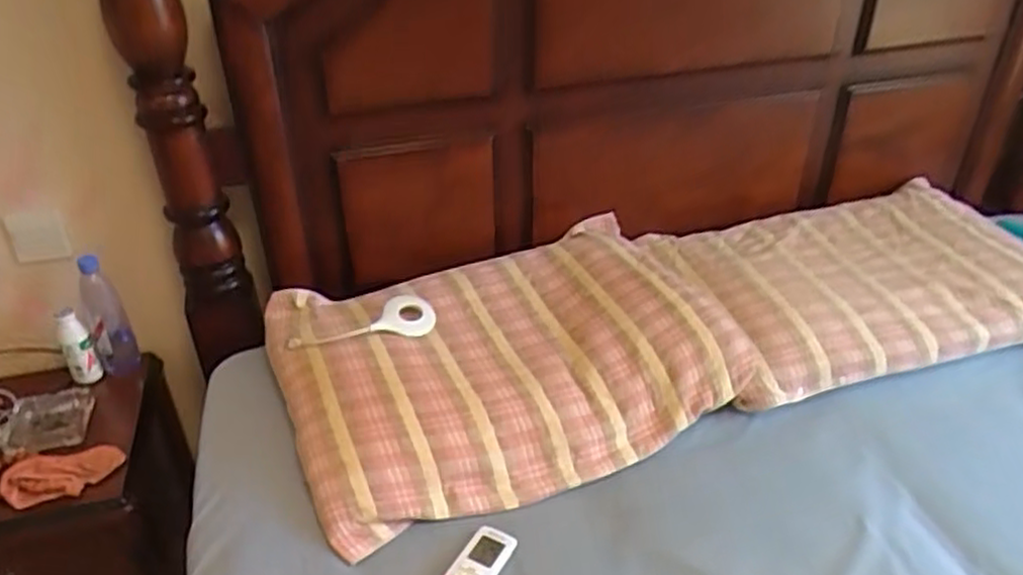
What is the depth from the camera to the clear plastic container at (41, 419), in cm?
121.2
